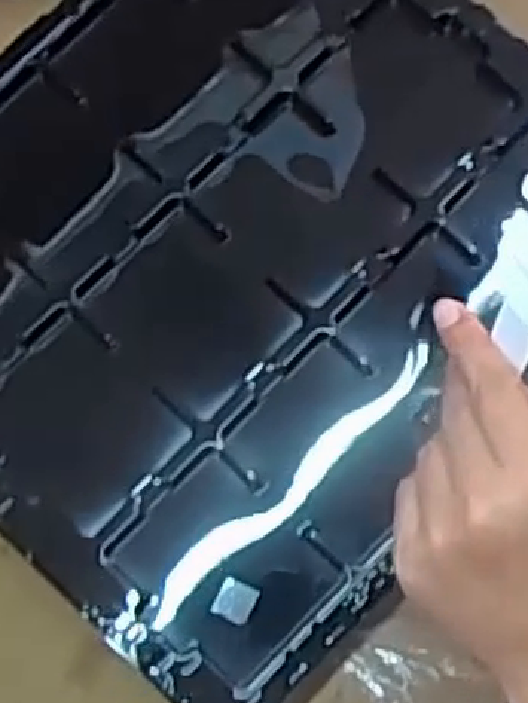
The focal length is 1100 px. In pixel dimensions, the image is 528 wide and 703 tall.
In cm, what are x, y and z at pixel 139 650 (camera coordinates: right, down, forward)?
(-6.0, 14.4, 52.1)

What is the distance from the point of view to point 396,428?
553 mm

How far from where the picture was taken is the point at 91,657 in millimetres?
584

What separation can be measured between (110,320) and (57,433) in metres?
0.068

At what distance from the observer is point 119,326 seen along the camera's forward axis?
59.3 cm

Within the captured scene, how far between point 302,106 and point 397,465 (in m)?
0.198

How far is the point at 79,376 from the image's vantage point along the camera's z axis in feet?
1.914

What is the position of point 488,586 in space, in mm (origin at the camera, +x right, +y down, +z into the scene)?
(79, 83, 381)

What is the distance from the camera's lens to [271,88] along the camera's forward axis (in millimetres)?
597

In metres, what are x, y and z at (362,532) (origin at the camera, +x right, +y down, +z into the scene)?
(0.049, 0.090, 0.539)

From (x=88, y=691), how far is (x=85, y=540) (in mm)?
96

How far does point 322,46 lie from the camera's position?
1.977 feet

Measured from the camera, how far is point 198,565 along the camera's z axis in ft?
1.781

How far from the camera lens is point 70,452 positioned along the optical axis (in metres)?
0.566

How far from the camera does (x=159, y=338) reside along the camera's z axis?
0.596 m

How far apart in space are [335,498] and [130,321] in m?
0.147
